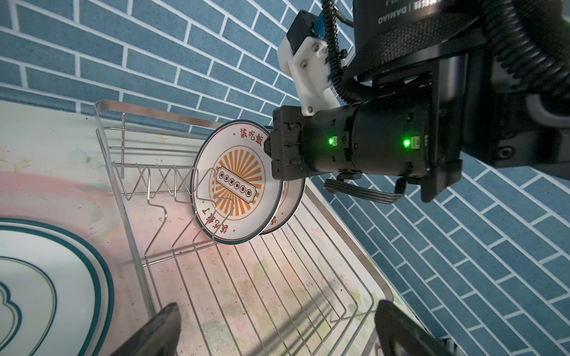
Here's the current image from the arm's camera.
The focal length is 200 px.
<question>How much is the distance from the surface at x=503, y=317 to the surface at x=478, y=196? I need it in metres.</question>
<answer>It's about 0.265 metres.</answer>
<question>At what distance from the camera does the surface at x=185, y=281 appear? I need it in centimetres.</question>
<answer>Depth: 27.8 centimetres.</answer>
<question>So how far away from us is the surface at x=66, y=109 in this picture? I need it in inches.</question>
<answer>Approximately 15.1 inches.</answer>
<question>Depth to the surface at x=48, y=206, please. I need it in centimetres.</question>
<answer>It's roughly 25.2 centimetres from the lens.</answer>
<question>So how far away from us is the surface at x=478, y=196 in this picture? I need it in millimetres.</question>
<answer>Somewhere near 482 millimetres.</answer>
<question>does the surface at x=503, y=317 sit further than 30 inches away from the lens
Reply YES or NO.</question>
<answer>NO</answer>
